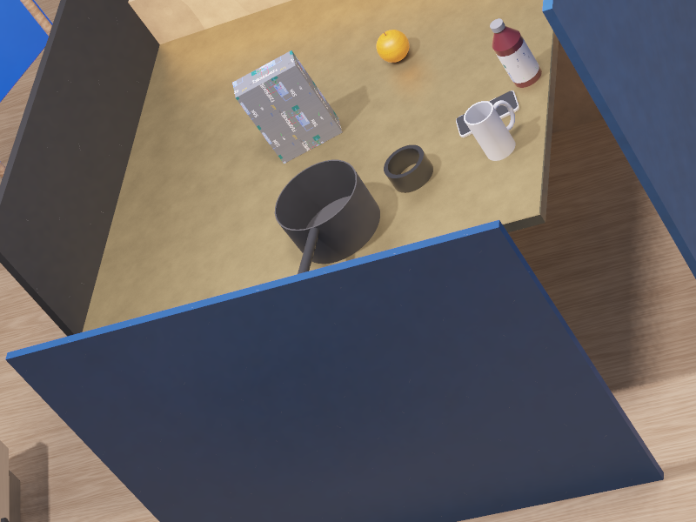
1. Depth reading at the pot seen at 327,212, in feet?
roughly 14.5 feet
2. Please tell me the depth of the mug seen at 491,129 as seen from the camera. Give it in feet.
roughly 13.7 feet
3. Of point 309,365 and point 16,4, which has the smaller depth?
point 309,365
